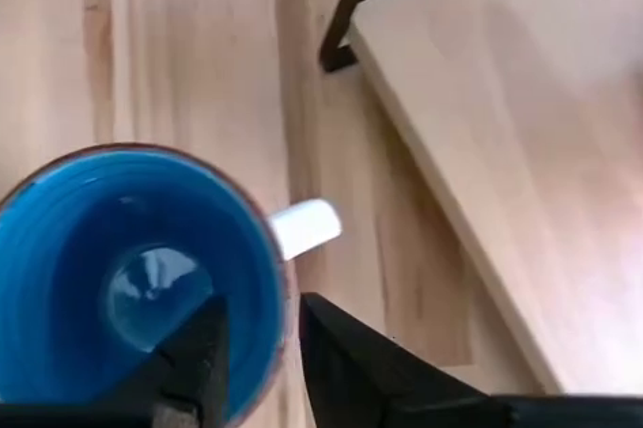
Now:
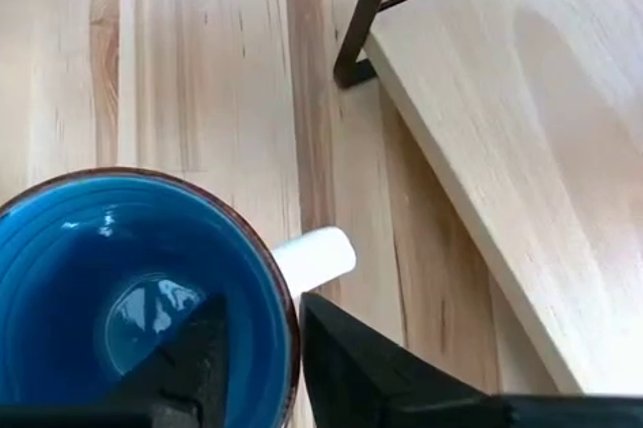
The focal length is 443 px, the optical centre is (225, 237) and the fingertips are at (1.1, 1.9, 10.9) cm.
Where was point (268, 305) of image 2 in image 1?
[263, 271]
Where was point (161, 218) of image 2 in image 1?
[165, 190]
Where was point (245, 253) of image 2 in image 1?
[244, 222]
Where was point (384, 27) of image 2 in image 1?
[365, 16]
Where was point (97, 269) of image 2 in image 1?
[104, 241]
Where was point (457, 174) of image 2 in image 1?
[432, 155]
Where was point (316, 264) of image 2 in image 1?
[304, 232]
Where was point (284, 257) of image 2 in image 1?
[277, 226]
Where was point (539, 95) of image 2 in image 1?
[506, 83]
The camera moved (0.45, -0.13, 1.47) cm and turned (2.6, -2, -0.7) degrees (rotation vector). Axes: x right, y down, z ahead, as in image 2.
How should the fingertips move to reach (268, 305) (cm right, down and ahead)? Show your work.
In image 1: (263, 271)
Lens distortion: small, but the point shifts too little to triangulate reliably
Depth ≈ 10.8 cm
Right of the camera = (x - centre x) · depth / focal length = (268 - 225) · 10.8 / 443 = 1.0 cm
Down from the camera = (y - centre y) · depth / focal length = (305 - 237) · 10.8 / 443 = 1.7 cm
From the fingertips = (right, down, depth) - fingertips = (1.0, 1.7, 10.8) - (1.1, 1.9, 10.9) = (-0.1, -0.2, -0.1) cm
Would closing now pinch that exact spot? yes
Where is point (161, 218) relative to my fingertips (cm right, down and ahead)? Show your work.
In image 1: (165, 190)
Lens distortion: small
Corrected for the turn = (165, 190) rotated by (-2.6, 2, 0.7) degrees = (181, 210)
Disparity in x = 181 - 161 = 20 px
Pixels from centre = 181 - 225 = -44 px
Depth = (focal length · move right - pixels from centre · move ahead) / disparity = (443 · 0.45 - (-44) · 1.47) / 20 = (199.35 - (-64.68)) / 20 = 264.03 / 20 = 13.2 cm
Right of the camera = (x - centre x) · depth / focal length = (161 - 225) · 13.2 / 443 = -1.9 cm
Down from the camera = (y - centre y) · depth / focal length = (218 - 237) · 13.2 / 443 = -0.6 cm
From the fingertips = (right, down, depth) - fingertips = (-1.9, -0.6, 13.2) - (1.1, 1.9, 10.9) = (-3.0, -2.5, 2.3) cm
Would closing now pinch that exact spot? no
